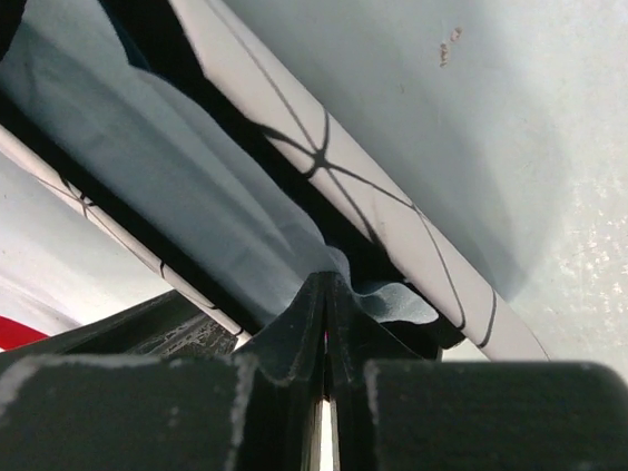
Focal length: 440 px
**the depth at point (x=488, y=163)?**
approx. 10.0 centimetres

**In this image, is point (x=579, y=244) over 26 centimetres away from the camera? (yes/no)**
no

**What's nearer the camera in this picture, point (x=473, y=237) or point (x=507, y=81)?**
point (x=507, y=81)

**Estimate how far point (x=507, y=81) lies from point (x=473, y=237) in the physical scene.**
approx. 4.5 centimetres

